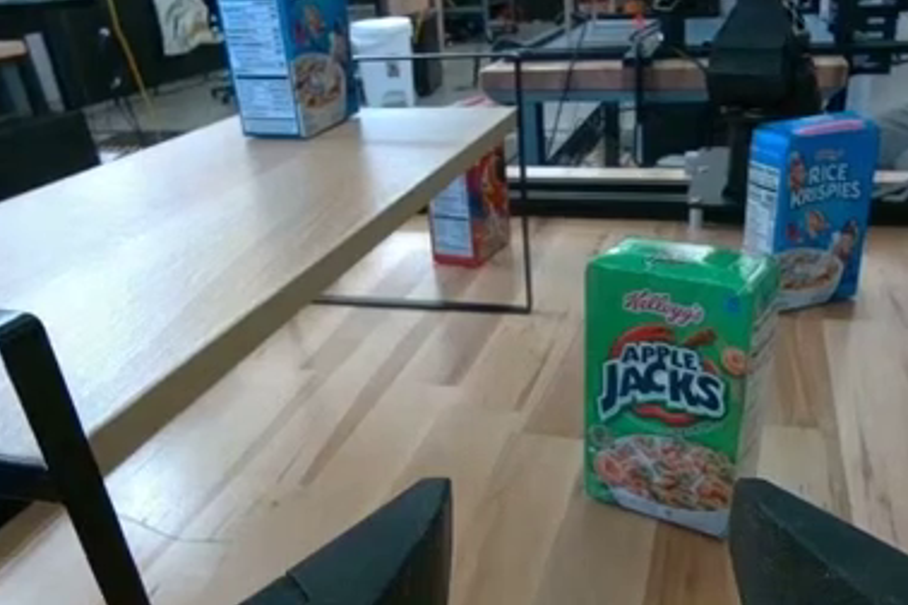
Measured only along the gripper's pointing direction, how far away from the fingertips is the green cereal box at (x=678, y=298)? Approx. 20.3 centimeters.
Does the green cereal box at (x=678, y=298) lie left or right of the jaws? Should be right.
